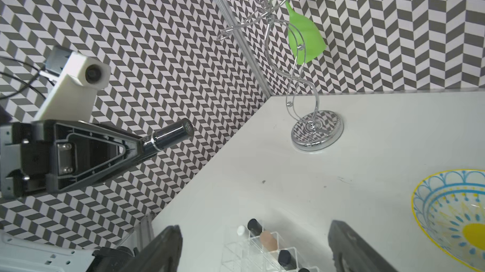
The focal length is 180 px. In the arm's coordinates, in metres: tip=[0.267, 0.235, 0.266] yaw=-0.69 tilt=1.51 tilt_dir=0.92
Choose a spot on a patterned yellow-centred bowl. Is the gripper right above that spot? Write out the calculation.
Patterned yellow-centred bowl: pixel (451, 225)
Going straight down, the gripper lands: below the image
Offset right in the image ≈ 0.170 m
Offset up in the image ≈ 0.087 m
Image right, in the arm's axes = (cos(yaw), sin(yaw)) = (cos(-0.69), sin(-0.69)) = (0.771, -0.637)
Image up, in the arm's axes = (-sin(yaw), cos(yaw)) = (0.637, 0.771)
Move = offset right * image right + offset up * image up = 0.170 * (0.771, -0.637) + 0.087 * (0.637, 0.771) = (0.186, -0.041) m
New position = tip + move = (0.267, 0.235) + (0.186, -0.041) = (0.453, 0.194) m
Distance to move = sqrt(0.186^2 + (-0.041)^2) = 0.190 m
Lined up (within 0.02 m)? 0.190 >= 0.02, so no
